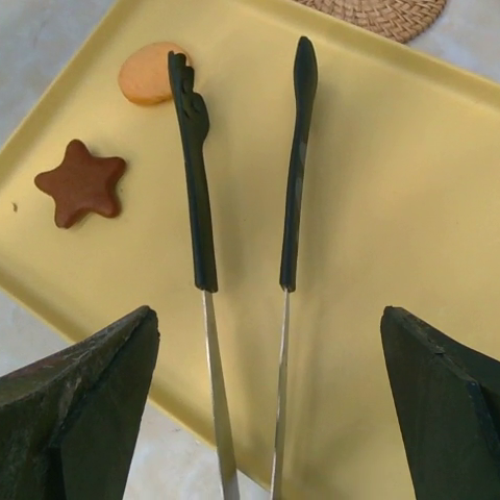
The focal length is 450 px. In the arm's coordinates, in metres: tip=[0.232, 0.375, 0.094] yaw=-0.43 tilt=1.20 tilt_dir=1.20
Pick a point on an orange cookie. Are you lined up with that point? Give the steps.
Orange cookie: pixel (145, 83)
Going straight down, the gripper lands at: (295, 343)
Gap right in the image ≈ -0.086 m
Gap up in the image ≈ 0.147 m
Image right, in the arm's axes = (cos(yaw), sin(yaw)) = (cos(-0.43), sin(-0.43)) = (0.909, -0.417)
Image up, in the arm's axes = (-sin(yaw), cos(yaw)) = (0.417, 0.909)
Move = gap right × image right + gap up × image up = -0.086 × (0.909, -0.417) + 0.147 × (0.417, 0.909) = (-0.017, 0.169) m
Goal = tip + move = (0.232, 0.375) + (-0.017, 0.169) = (0.215, 0.544) m
Distance to move = √((-0.017)² + 0.169²) = 0.170 m
Lined up (within 0.02 m)? 0.170 ≥ 0.02, so no
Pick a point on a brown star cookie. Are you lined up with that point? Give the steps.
Brown star cookie: pixel (80, 181)
Going straight down, the gripper lands at: (295, 343)
Gap right in the image ≈ -0.117 m
Gap up in the image ≈ 0.086 m
Image right, in the arm's axes = (cos(yaw), sin(yaw)) = (cos(-0.43), sin(-0.43)) = (0.909, -0.417)
Image up, in the arm's axes = (-sin(yaw), cos(yaw)) = (0.417, 0.909)
Move = gap right × image right + gap up × image up = -0.117 × (0.909, -0.417) + 0.086 × (0.417, 0.909) = (-0.070, 0.127) m
Goal = tip + move = (0.232, 0.375) + (-0.070, 0.127) = (0.162, 0.502) m
Distance to move = √((-0.070)² + 0.127²) = 0.145 m
Lined up (within 0.02 m)? 0.145 ≥ 0.02, so no
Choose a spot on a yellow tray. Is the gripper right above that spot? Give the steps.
Yellow tray: pixel (476, 200)
Going straight down, the gripper lands at: (295, 343)
Gap right in the image ≈ 0.091 m
Gap up in the image ≈ 0.068 m
Image right, in the arm's axes = (cos(yaw), sin(yaw)) = (cos(-0.43), sin(-0.43)) = (0.909, -0.417)
Image up, in the arm's axes = (-sin(yaw), cos(yaw)) = (0.417, 0.909)
Move = gap right × image right + gap up × image up = 0.091 × (0.909, -0.417) + 0.068 × (0.417, 0.909) = (0.111, 0.024) m
Goal = tip + move = (0.232, 0.375) + (0.111, 0.024) = (0.343, 0.399) m
Distance to move = √(0.111² + 0.024²) = 0.114 m
Lined up (within 0.02 m)? 0.114 ≥ 0.02, so no
